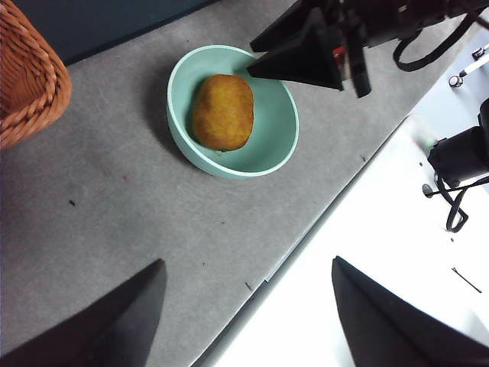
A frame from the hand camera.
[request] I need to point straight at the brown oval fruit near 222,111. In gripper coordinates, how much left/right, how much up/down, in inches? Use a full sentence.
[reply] The in-plane displacement from the gripper axis to the brown oval fruit near 222,111 amounts to 1.0 in to the left and 1.0 in up.
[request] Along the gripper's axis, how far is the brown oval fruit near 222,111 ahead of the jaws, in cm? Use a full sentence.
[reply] Depth-wise, along the approach, the brown oval fruit near 222,111 lies in front of the fingers by 19.5 cm.
